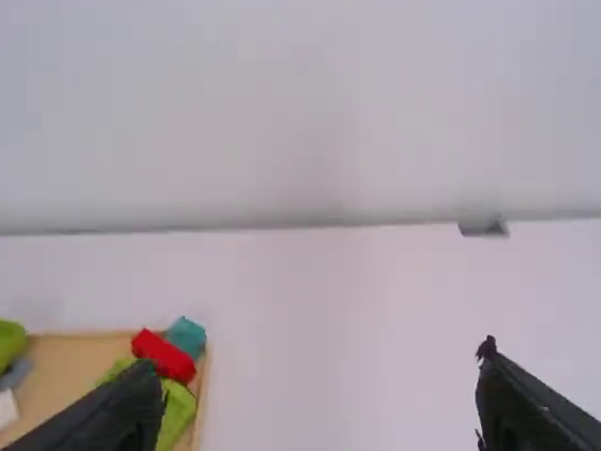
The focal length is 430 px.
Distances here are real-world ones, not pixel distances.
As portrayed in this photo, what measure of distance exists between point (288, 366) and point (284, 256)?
15.6cm

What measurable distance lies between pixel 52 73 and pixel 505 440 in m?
0.543

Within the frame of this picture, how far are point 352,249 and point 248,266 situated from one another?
137 millimetres

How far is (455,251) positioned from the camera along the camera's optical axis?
554 mm

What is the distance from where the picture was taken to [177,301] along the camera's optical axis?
506 millimetres

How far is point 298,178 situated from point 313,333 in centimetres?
20.7

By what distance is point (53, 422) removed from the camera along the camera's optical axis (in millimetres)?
65

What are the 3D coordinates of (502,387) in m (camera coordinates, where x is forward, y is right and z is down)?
(0.076, 0.037, 0.029)

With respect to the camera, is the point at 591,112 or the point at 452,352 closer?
the point at 452,352

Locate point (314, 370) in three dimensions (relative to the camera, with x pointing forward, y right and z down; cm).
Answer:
(43.6, 1.4, 14.7)

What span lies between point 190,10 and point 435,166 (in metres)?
0.344

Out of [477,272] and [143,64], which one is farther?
[477,272]

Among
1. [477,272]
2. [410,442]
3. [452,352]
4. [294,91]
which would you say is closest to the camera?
[410,442]

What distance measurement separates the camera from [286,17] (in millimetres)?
436

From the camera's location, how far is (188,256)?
560 millimetres

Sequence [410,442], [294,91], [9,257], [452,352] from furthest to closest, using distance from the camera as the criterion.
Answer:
1. [9,257]
2. [294,91]
3. [452,352]
4. [410,442]

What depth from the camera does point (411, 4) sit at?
0.428 meters

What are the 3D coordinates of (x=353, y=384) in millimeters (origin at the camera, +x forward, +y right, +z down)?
(424, 53, 157)

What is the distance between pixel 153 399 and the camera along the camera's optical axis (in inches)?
3.41

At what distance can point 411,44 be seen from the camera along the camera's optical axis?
1.492 ft

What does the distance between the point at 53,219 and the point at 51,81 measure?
0.212 m

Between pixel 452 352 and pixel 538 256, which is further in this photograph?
pixel 538 256

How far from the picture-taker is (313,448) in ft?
1.248
